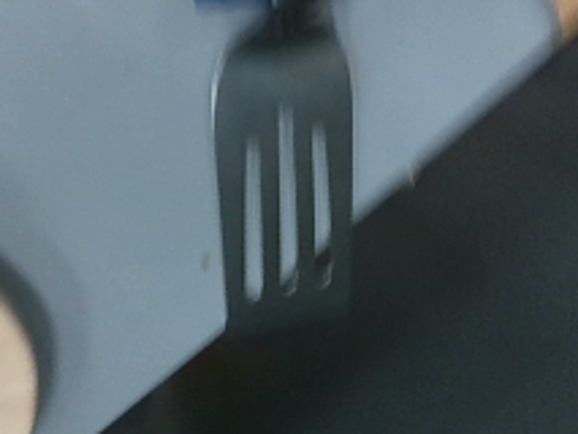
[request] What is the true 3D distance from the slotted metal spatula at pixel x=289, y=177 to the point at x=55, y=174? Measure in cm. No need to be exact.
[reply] 7cm.
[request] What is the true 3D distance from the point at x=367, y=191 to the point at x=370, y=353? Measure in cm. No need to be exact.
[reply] 20cm.
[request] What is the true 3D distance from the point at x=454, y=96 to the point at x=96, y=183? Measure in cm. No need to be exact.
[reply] 11cm.
